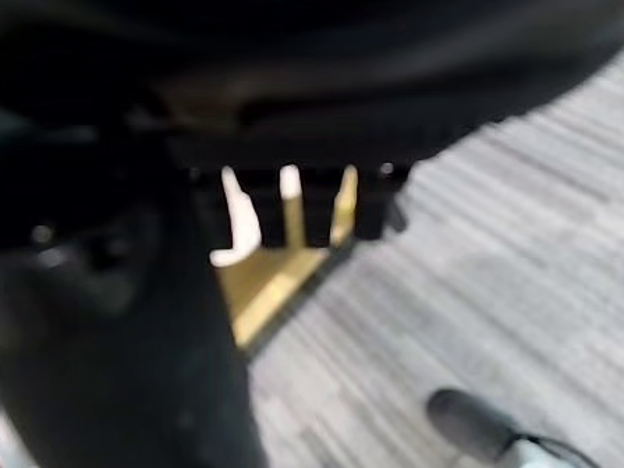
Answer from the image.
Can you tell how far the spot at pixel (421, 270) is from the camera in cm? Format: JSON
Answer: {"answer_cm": 61.8}
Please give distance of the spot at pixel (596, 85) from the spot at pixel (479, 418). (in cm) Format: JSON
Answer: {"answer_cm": 48.2}
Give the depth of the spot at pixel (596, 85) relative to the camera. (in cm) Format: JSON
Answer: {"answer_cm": 59.4}
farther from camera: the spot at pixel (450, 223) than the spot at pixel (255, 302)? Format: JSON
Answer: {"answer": true}
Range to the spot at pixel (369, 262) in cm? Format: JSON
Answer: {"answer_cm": 66.3}
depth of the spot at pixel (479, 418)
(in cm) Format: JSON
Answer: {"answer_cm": 49.4}
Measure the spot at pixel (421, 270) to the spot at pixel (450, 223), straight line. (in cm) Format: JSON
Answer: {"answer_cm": 8.3}
